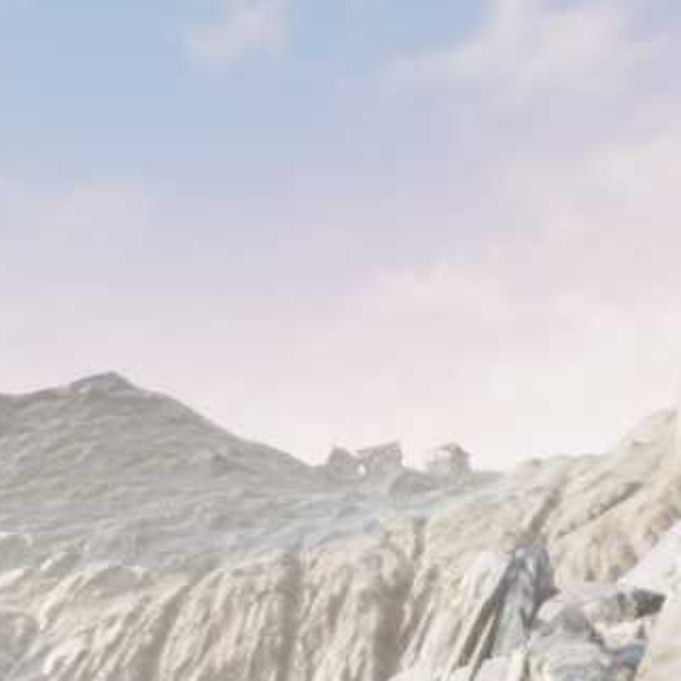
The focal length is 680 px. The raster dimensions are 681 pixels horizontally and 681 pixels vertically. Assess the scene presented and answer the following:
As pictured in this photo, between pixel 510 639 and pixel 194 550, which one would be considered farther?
pixel 194 550

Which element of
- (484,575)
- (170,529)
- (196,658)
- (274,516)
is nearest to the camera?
(484,575)

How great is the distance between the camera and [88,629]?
48801 mm

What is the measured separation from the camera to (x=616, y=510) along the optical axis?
45.0 m

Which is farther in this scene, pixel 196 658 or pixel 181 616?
pixel 181 616

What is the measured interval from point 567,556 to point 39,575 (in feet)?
152

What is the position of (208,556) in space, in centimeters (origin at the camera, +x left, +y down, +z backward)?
(1248, 1995, -6129)

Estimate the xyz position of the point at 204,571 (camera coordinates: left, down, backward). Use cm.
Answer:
(1225, 2029, -5833)

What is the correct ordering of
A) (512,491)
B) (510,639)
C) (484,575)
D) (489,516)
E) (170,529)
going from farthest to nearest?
1. (170,529)
2. (512,491)
3. (489,516)
4. (484,575)
5. (510,639)

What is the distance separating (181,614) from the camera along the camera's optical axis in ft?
158

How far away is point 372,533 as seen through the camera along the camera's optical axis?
61491 mm

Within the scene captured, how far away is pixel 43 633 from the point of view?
163ft

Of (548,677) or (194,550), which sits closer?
(548,677)

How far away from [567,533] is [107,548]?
42.5 meters

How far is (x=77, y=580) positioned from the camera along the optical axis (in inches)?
2291

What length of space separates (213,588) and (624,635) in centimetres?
3431

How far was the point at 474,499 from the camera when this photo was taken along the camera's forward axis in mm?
60849

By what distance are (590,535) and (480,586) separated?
1353cm

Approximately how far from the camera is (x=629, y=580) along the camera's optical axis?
3276cm

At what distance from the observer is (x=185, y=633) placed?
4585cm

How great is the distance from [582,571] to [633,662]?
16461mm

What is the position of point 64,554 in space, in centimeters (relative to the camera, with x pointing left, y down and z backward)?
(2749, 2126, -6381)

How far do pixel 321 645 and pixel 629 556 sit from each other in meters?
18.1
